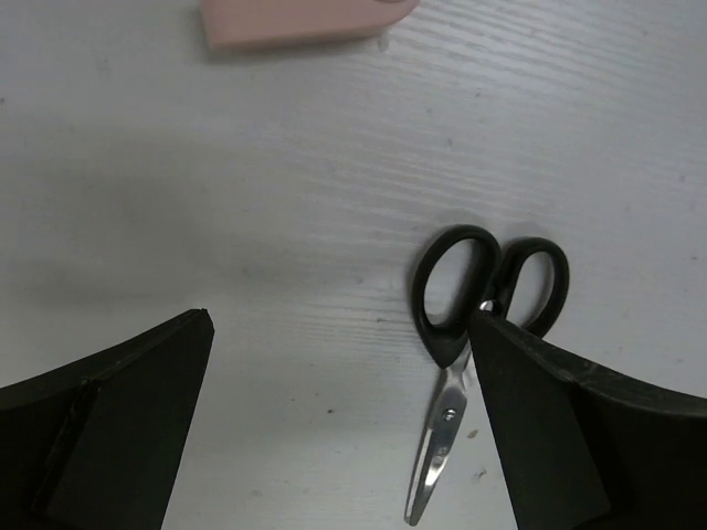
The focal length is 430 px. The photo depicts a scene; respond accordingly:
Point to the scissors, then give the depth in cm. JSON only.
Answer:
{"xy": [446, 343], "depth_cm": 17.9}

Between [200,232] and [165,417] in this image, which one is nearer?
[165,417]

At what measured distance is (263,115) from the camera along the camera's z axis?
14.5 centimetres

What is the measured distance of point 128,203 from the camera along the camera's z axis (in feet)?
0.488

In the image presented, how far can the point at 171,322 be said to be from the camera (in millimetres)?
127

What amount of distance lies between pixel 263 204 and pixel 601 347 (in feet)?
0.532

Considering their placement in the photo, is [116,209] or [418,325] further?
[418,325]

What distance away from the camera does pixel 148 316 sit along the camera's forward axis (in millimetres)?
164

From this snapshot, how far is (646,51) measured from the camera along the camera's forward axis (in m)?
0.154

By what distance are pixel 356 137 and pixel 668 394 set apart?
116 mm

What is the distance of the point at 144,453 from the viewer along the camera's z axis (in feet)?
0.341

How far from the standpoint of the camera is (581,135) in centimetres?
16.1

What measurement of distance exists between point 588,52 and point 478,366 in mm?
117

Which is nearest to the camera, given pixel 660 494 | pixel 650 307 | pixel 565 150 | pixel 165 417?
pixel 660 494

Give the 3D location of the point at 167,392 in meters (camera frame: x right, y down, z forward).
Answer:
(-0.051, 0.033, 0.116)

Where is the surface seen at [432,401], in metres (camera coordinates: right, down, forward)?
(0.034, 0.058, 0.194)

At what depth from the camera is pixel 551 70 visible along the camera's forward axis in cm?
15.2
